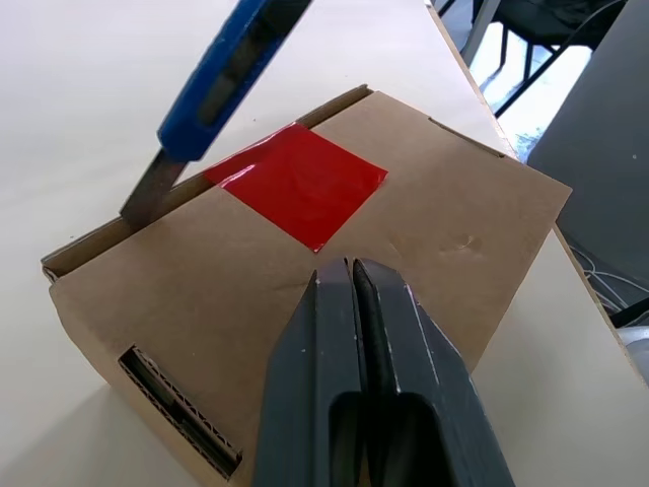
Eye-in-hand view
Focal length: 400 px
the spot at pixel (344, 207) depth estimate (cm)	12.7
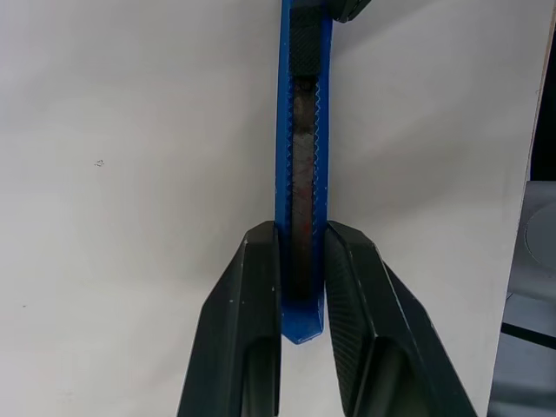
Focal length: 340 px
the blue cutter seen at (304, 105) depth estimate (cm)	9.4
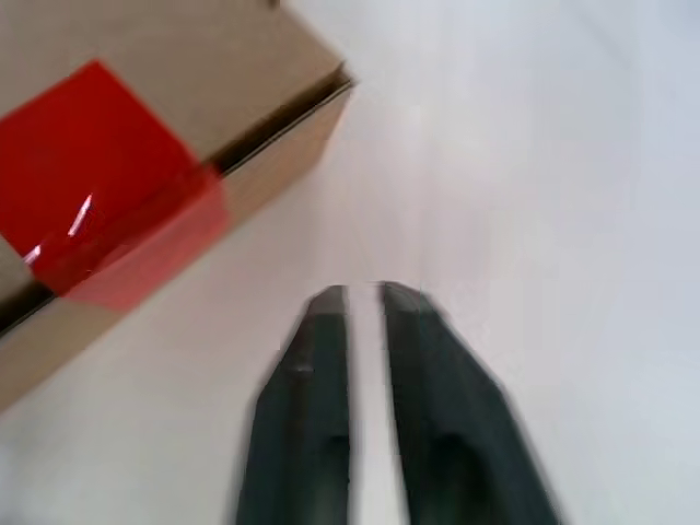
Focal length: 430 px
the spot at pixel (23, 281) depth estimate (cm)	9.1
